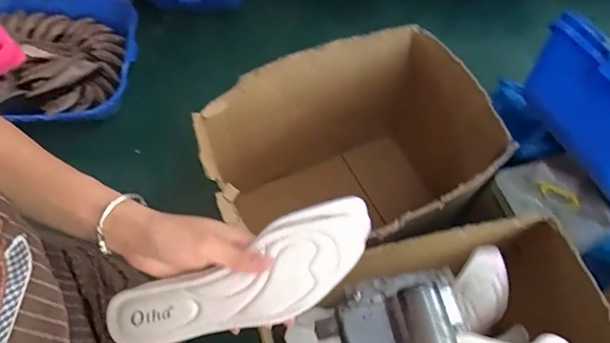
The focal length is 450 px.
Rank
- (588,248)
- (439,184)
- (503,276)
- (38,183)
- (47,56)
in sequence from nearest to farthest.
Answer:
(38,183), (503,276), (588,248), (439,184), (47,56)

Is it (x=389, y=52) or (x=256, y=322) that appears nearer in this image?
(x=256, y=322)

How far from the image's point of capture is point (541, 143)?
1410mm

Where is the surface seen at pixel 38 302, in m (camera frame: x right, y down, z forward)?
(-0.174, 0.086, 0.295)

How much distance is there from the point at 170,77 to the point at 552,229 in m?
1.735

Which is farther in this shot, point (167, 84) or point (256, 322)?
point (167, 84)

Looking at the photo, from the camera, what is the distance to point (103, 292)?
0.437m

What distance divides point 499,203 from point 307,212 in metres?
0.937

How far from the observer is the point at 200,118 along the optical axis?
1.028 meters

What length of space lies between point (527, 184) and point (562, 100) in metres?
0.297

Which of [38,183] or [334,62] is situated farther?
[334,62]

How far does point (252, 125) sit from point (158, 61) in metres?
1.012

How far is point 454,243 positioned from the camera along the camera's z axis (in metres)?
0.886

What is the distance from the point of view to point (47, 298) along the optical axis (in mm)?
300

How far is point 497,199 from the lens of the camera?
3.789 feet

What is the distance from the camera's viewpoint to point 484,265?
563mm

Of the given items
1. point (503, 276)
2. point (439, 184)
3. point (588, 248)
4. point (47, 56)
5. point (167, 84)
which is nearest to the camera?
point (503, 276)

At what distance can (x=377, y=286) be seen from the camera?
1.410 ft

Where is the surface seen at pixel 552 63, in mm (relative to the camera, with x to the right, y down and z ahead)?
(663, -290, 1192)

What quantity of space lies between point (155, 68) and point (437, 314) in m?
1.985

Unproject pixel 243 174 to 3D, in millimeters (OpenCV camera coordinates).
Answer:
(-200, 11, 1455)

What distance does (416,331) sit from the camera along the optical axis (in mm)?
379

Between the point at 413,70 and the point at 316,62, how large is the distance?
10.18 inches
